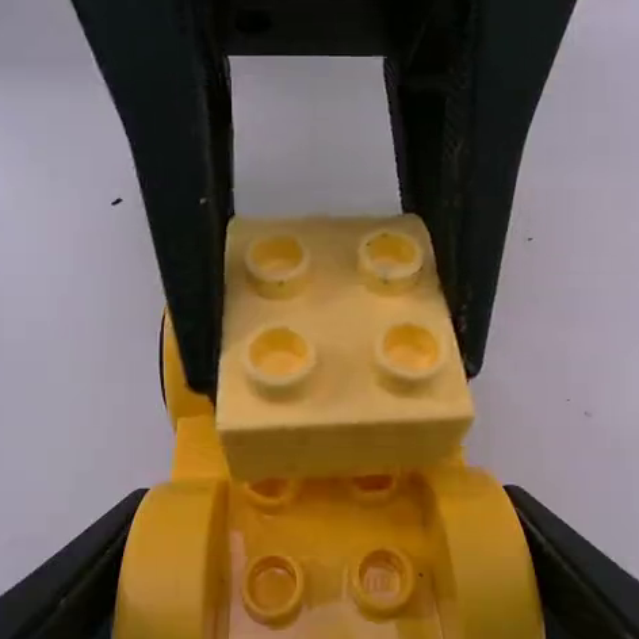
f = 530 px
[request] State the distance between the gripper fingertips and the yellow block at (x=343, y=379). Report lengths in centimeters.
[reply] 3.7
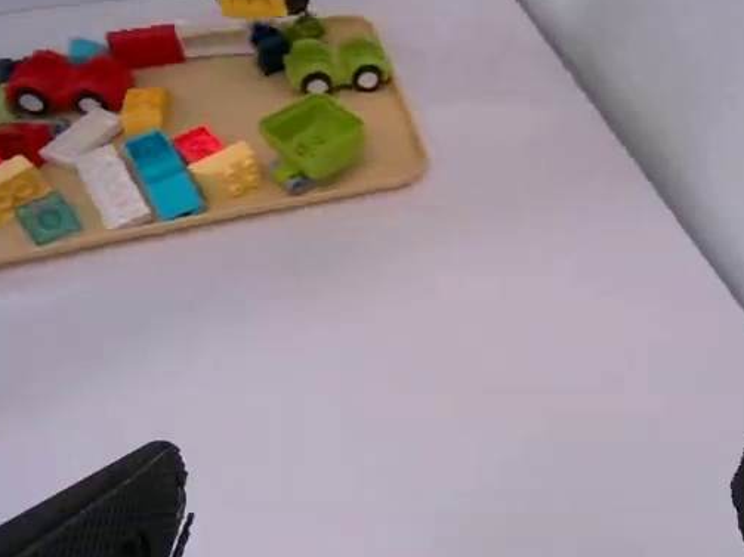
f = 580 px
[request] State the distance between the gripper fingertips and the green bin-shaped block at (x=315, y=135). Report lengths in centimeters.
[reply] 43.0
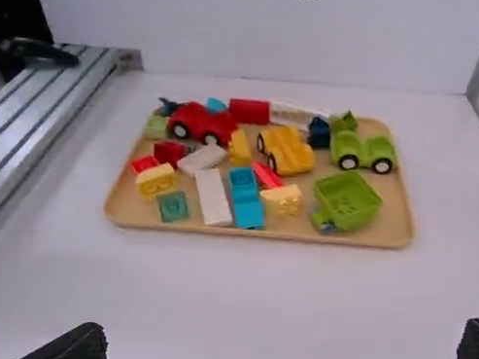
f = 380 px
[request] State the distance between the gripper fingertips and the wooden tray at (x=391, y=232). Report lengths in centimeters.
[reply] 39.7
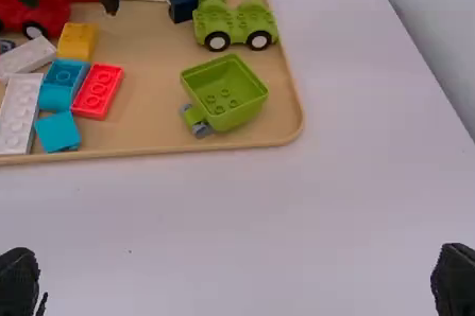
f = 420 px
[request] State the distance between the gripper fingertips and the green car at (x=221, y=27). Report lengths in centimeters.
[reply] 39.3
